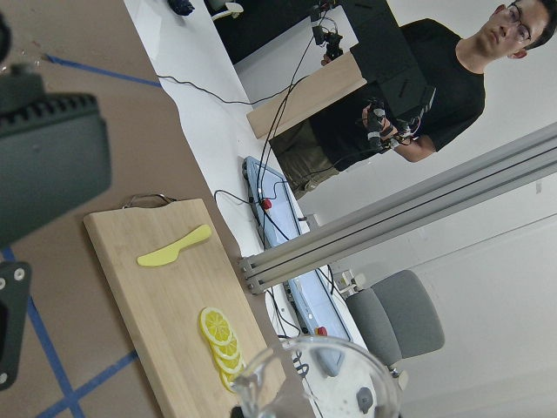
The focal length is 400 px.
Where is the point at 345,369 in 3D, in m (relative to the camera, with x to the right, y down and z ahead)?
(0.033, 0.082, 0.203)

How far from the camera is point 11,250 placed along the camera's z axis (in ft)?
1.296

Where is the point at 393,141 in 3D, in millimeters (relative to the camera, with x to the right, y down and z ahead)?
(400, -232, 1411)

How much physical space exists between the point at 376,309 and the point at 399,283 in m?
0.187

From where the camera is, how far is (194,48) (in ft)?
4.064

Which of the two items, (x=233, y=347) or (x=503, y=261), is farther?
(x=503, y=261)

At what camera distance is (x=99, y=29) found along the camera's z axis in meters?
0.674

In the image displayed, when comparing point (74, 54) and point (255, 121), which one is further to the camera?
point (255, 121)

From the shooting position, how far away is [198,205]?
26.51 inches

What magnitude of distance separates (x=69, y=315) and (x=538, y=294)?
8.380 ft

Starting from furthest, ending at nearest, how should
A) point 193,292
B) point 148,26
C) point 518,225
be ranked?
point 518,225 → point 148,26 → point 193,292

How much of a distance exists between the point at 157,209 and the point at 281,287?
21.66 inches

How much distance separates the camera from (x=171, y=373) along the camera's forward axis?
1.568 feet

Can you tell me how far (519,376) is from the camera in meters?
2.395

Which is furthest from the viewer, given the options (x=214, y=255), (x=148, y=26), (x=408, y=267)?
(x=408, y=267)

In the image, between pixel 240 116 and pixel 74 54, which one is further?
pixel 240 116

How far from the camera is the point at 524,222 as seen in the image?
7.420 feet

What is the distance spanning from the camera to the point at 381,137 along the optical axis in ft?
4.651

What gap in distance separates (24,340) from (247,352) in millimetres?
327

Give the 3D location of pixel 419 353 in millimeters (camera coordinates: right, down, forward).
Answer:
(739, 770, 2130)

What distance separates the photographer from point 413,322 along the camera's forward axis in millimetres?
2147

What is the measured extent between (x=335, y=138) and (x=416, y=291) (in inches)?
40.46

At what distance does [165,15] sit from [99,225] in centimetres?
89.9
